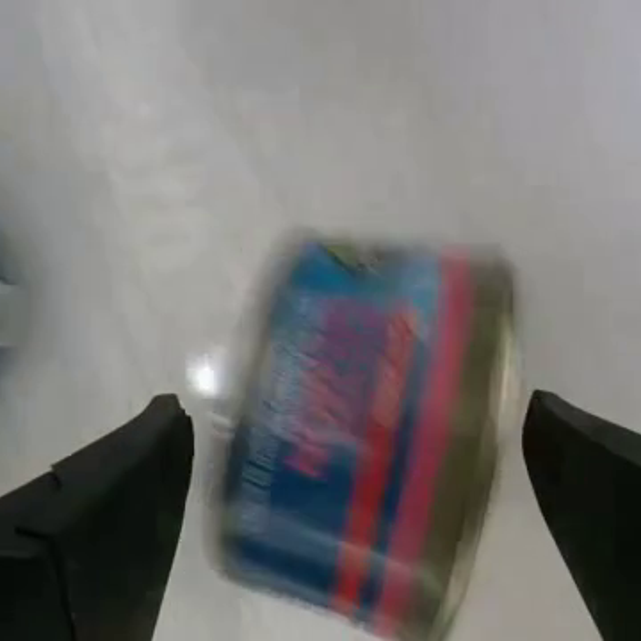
The gap between the jaw tips and the blue-and-red tin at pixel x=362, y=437 is about 12 mm.
